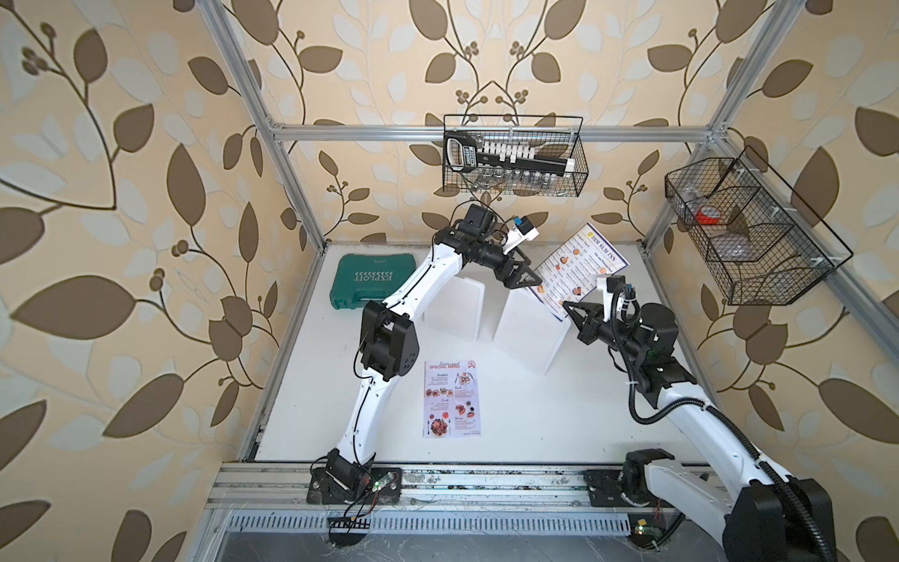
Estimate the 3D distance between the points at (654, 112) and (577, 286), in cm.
53.6
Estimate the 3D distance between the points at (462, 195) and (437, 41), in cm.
42.8
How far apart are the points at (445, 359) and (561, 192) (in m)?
0.541
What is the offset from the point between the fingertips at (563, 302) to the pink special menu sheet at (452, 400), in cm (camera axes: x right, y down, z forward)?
-25.6, 25.6, 10.2
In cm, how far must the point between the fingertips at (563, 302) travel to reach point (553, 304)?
2.6
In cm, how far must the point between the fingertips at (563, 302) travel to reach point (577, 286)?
4.9
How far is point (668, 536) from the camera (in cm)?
69.0
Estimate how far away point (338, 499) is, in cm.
73.1
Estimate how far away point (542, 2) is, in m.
0.728
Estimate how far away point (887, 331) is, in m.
0.537
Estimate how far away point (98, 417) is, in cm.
52.3
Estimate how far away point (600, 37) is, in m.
0.774
